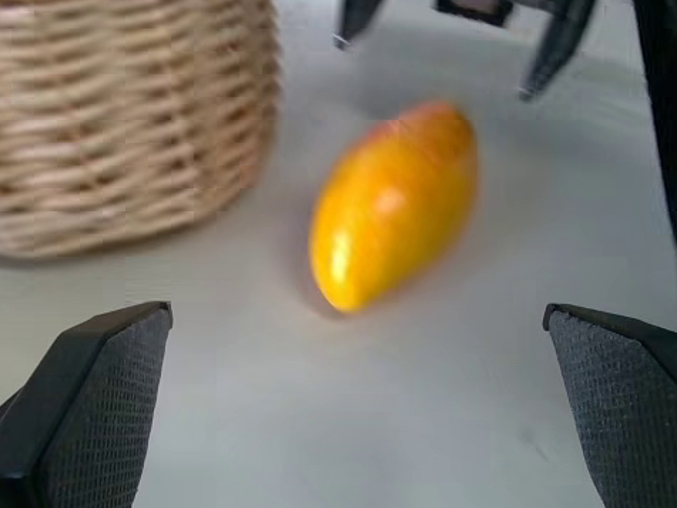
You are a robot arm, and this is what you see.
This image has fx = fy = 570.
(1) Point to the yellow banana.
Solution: This image doesn't seem to have a yellow banana in it.
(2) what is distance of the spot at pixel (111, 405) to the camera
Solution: The depth at the spot at pixel (111, 405) is 2.9 inches.
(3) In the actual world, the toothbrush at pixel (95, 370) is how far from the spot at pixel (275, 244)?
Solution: I can't spot any toothbrush.
